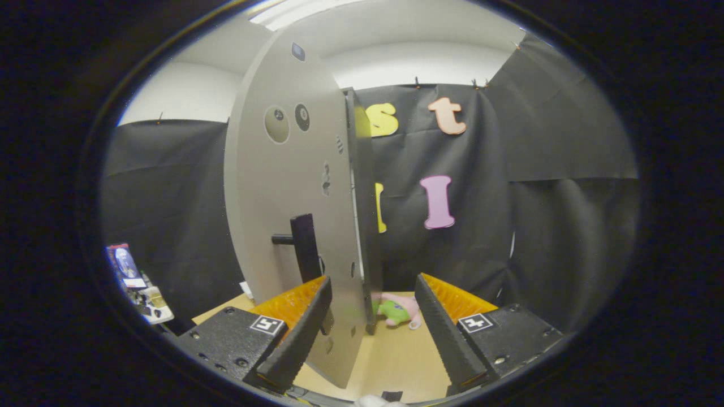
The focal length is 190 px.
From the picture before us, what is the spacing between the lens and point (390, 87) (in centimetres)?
91.0

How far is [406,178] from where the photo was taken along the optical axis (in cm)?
95.8

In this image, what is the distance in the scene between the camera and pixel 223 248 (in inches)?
39.63

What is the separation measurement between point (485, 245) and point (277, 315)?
1.08 metres

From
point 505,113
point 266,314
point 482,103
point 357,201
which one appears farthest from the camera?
point 482,103

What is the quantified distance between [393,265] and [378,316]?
1.264 ft

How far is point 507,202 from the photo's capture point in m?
0.82

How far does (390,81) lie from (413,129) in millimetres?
453

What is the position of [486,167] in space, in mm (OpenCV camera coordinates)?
(649, -273, 847)

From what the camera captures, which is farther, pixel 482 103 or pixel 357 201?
pixel 482 103

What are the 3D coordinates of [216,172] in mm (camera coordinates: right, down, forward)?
(-1155, -333, 1032)

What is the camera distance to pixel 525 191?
657 millimetres

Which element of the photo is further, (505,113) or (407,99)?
(407,99)

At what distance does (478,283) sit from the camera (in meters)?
0.91

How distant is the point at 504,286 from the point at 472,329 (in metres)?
1.16

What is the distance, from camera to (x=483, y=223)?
0.88 metres

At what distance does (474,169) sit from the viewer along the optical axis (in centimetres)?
87.4

